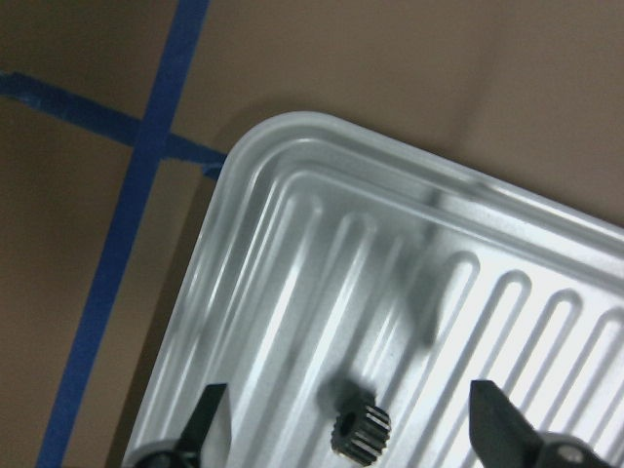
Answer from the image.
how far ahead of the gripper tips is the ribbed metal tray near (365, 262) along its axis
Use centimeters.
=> About 1.0 cm along the axis.
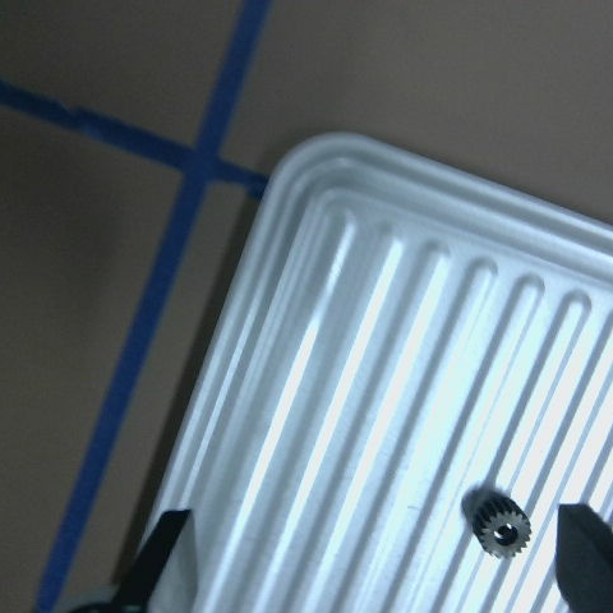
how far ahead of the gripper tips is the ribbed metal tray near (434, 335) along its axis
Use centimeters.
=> About 8.4 cm along the axis.
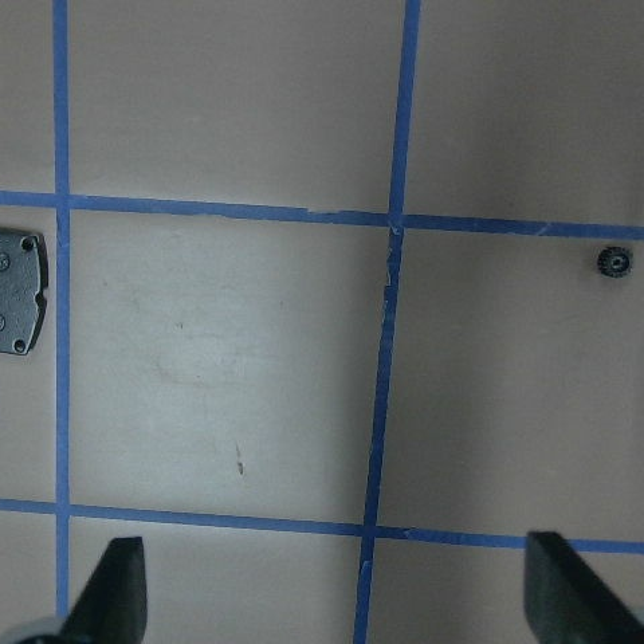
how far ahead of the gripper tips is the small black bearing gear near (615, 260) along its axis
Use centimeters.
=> About 28.5 cm along the axis.
